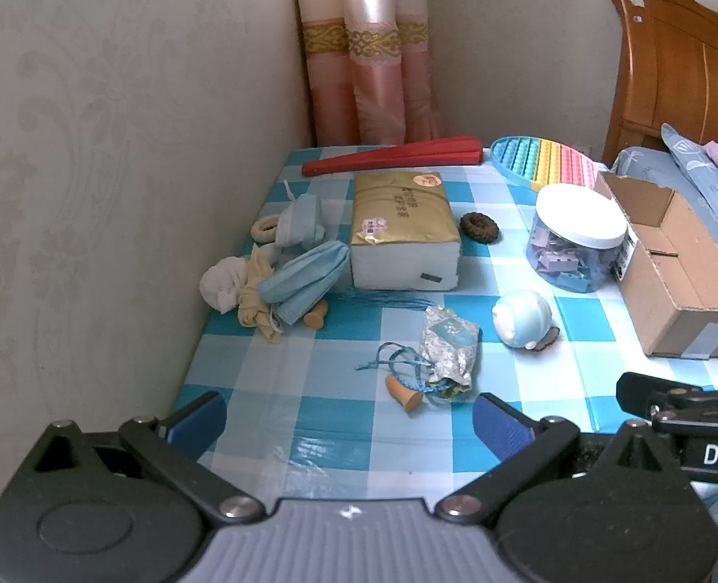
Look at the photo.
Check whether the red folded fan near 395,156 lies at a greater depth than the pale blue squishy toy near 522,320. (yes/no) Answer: yes
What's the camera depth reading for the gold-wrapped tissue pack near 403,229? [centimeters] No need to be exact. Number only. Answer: 32
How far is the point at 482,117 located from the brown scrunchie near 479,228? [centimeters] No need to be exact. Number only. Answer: 95
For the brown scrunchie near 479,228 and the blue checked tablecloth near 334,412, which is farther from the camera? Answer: brown scrunchie
